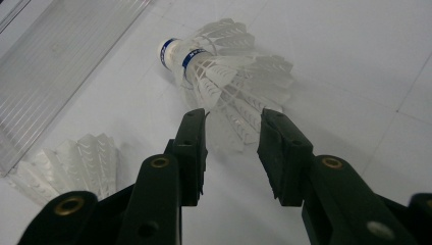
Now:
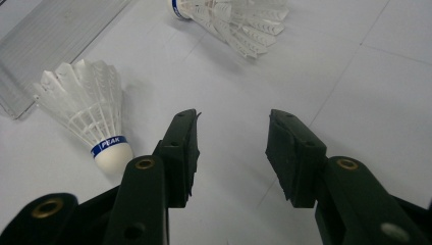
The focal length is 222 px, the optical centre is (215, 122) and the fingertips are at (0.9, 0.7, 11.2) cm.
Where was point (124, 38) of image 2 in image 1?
[117, 82]
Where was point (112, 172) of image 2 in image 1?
out of view
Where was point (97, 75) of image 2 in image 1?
[84, 154]
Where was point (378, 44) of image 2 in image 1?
[417, 113]
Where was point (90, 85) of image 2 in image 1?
[76, 169]
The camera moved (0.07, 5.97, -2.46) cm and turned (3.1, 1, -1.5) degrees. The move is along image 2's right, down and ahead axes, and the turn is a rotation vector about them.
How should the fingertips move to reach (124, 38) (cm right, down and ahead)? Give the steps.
Match in image 1: (117, 82)
Lens distortion: small
Corrected for the turn = (117, 82) rotated by (-3.1, -1, 1.5) degrees = (114, 91)
Shift in y = 91 - 38 = 53 px
Pixels from centre = 91 - 122 = -31 px
Depth = (focal length · move down - pixels from centre · move ahead) / shift = (222 · 5.97 - (-31) · (-2.46)) / 53 = (1325.34 - 76.26) / 53 = 1249.08 / 53 = 23.6 cm
Right of the camera = (x - centre x) · depth / focal length = (124 - 215) · 23.6 / 222 = -9.7 cm
Down from the camera = (y - centre y) · depth / focal length = (38 - 122) · 23.6 / 222 = -8.9 cm
Offset = (right, down, depth) - fingertips = (-9.7, -8.9, 23.6) - (0.9, 0.7, 11.2) = (-10.6, -9.6, 12.4) cm
Between the fingers? no
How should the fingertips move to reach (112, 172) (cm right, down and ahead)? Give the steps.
Match in image 1: out of view, so can't triangulate
Estimated depth ≈ 15.6 cm
Right of the camera = (x - centre x) · depth / focal length = (112 - 215) · 15.6 / 222 = -7.2 cm
Down from the camera = (y - centre y) · depth / focal length = (172 - 122) · 15.6 / 222 = 3.5 cm
Offset = (right, down, depth) - fingertips = (-7.2, 3.5, 15.6) - (0.9, 0.7, 11.2) = (-8.1, 2.8, 4.4) cm
Between the fingers? no
